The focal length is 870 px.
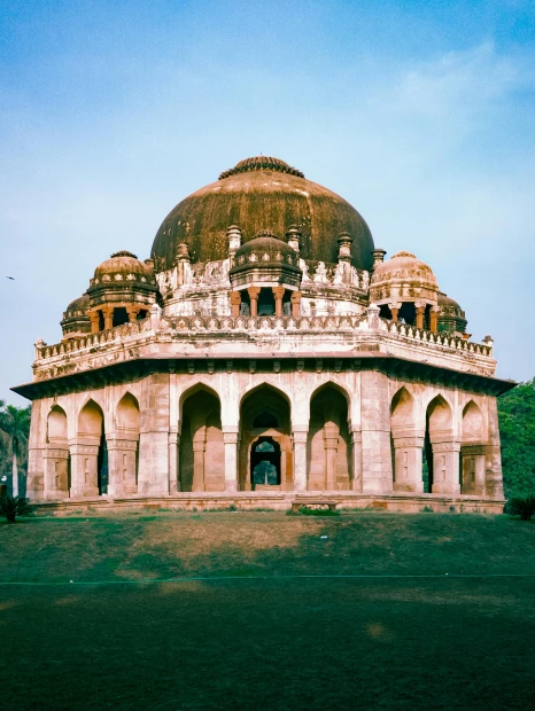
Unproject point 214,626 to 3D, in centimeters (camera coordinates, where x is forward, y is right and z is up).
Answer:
(928, -57, -291)

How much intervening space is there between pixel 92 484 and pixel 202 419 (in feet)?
16.4

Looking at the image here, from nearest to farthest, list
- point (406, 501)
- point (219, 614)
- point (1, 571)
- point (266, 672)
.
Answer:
point (266, 672)
point (219, 614)
point (1, 571)
point (406, 501)

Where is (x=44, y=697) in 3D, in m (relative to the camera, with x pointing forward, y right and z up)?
(6.26, -1.62, -2.48)

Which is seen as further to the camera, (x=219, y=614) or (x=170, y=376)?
(x=170, y=376)

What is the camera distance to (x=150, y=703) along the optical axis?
19.9 feet

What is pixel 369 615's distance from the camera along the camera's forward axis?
993 cm

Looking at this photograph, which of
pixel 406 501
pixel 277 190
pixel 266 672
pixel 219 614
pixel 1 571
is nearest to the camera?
pixel 266 672

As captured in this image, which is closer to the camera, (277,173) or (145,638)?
(145,638)

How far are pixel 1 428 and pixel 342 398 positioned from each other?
93.4 ft

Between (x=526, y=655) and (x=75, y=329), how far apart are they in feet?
93.8

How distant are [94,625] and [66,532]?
866 cm

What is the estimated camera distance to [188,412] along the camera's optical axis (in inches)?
1175

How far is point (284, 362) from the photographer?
27.3 metres

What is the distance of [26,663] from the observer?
7.48 m

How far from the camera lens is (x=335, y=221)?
33852 mm

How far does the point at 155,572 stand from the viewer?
584 inches

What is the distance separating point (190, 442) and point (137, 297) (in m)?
5.63

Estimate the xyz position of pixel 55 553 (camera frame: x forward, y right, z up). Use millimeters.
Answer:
(16167, -3958, -3699)

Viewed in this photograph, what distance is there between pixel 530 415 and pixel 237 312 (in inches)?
1119

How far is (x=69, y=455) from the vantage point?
32.6 meters

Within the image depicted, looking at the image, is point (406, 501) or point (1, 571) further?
point (406, 501)

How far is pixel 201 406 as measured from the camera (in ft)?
98.0
